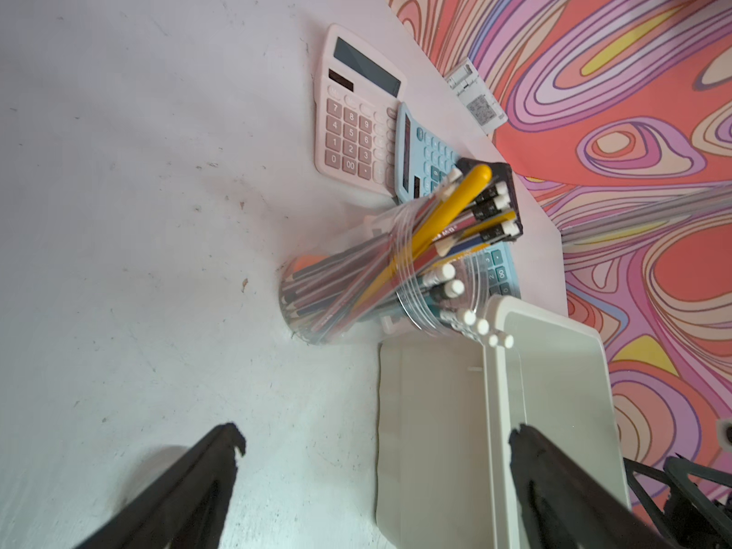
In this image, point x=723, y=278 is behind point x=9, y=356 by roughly 47.7cm.
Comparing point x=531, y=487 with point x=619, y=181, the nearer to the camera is point x=531, y=487.
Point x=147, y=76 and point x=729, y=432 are 66.8cm apart.
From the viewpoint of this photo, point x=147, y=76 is 22.4cm away.
